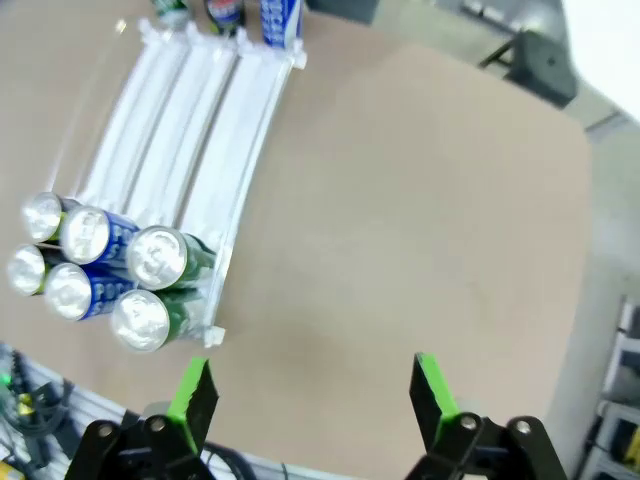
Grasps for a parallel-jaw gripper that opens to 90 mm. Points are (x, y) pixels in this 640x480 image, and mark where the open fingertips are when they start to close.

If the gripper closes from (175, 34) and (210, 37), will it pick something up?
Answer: No

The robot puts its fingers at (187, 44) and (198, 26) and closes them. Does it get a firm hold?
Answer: Yes

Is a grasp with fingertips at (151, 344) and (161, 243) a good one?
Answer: No

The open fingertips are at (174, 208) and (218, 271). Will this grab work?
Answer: No

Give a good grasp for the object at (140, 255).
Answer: [[124, 268], [215, 270]]

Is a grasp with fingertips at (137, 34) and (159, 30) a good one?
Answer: Yes

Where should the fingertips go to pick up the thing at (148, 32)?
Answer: [[143, 48], [152, 16]]

